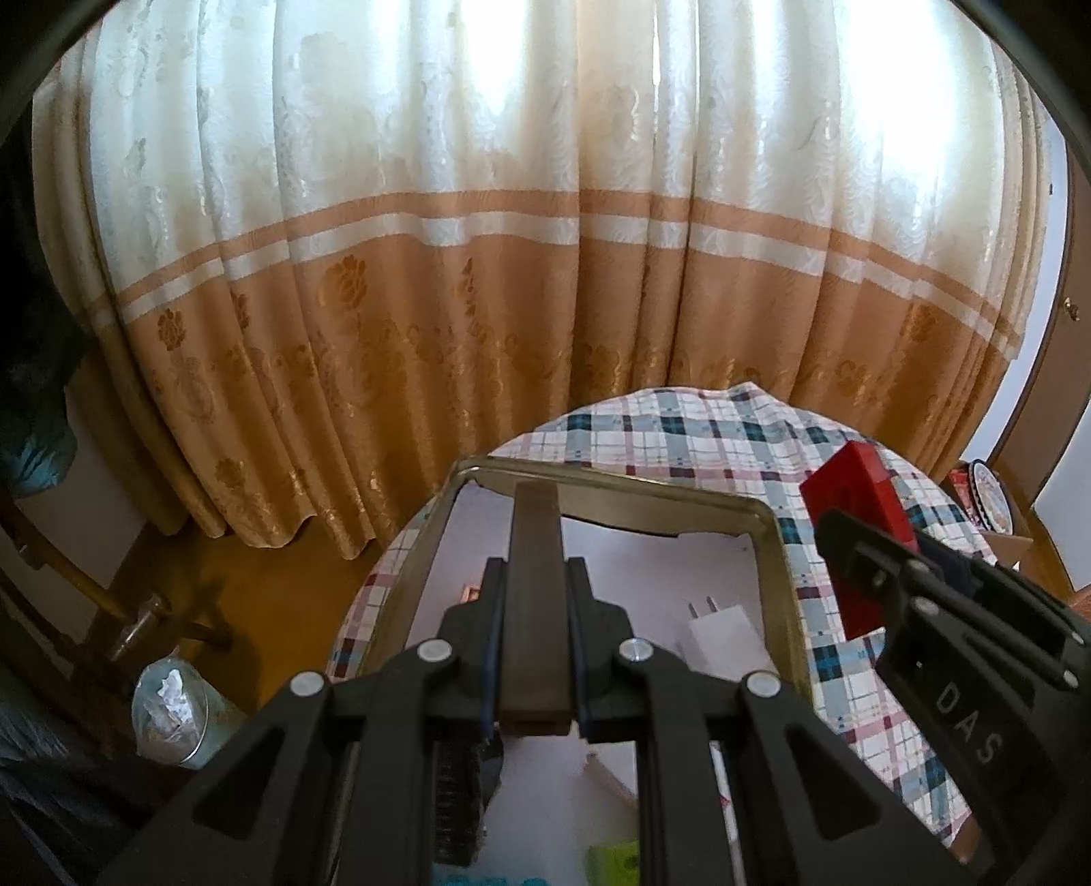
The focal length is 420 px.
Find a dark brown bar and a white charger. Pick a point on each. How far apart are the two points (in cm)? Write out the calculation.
Dark brown bar: at (536, 580), depth ≈ 10.3 cm
White charger: at (722, 630), depth ≈ 18.6 cm
Gap across the image ≈ 11.0 cm
Depth gap = 18.6 − 10.3 = 8.3 cm
Straight-line distance = √(gap across the image² + depth gap²) = √(11.0² + 8.3²) = 13.8 cm
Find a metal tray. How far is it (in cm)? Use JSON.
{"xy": [774, 545], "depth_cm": 21.0}
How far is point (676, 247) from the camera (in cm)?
42.2
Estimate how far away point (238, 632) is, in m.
0.746
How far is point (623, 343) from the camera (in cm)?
52.2
